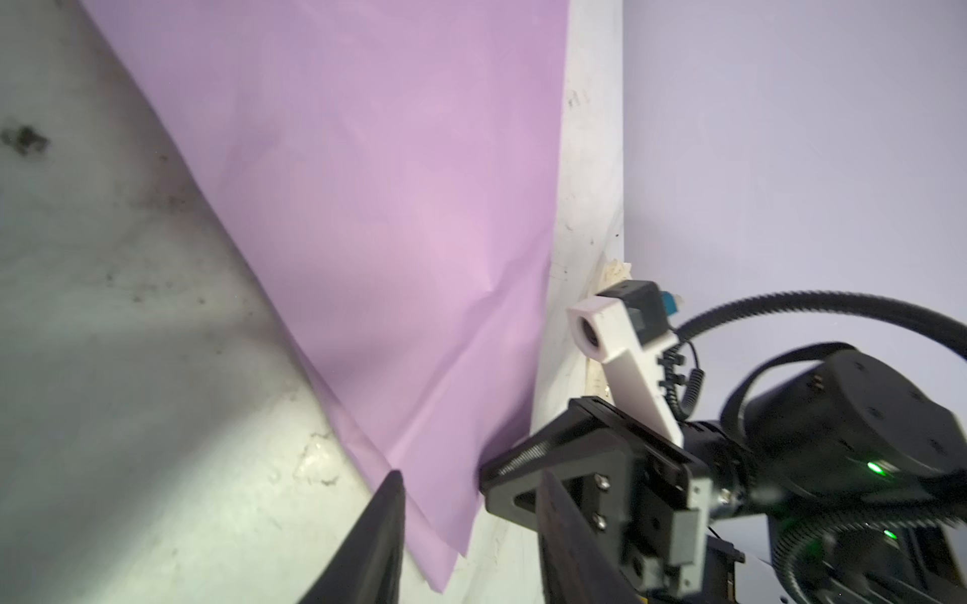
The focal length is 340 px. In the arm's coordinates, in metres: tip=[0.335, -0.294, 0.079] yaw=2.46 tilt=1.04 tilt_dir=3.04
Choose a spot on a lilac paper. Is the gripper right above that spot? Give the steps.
Lilac paper: at (360, 219)
Going straight down, the gripper lands at: (340, 445)
Error right in the image ≈ -0.005 m (measured parallel to the ground, though from here the point appears right of the landing spot)
Error up in the image ≈ 0.076 m
Image right, in the arm's axes = (cos(yaw), sin(yaw)) = (cos(2.46), sin(2.46)) = (-0.777, 0.630)
Image up, in the arm's axes = (-sin(yaw), cos(yaw)) = (-0.630, -0.777)
Move = error right · image right + error up · image up = -0.005 · (-0.777, 0.630) + 0.076 · (-0.630, -0.777) = (-0.044, -0.062) m
New position = tip + move = (0.335, -0.294) + (-0.044, -0.062) = (0.291, -0.356) m
Length of the move = √((-0.044)² + (-0.062)²) = 0.076 m
Lined up (within 0.02 m)? 0.076 ≥ 0.02, so no
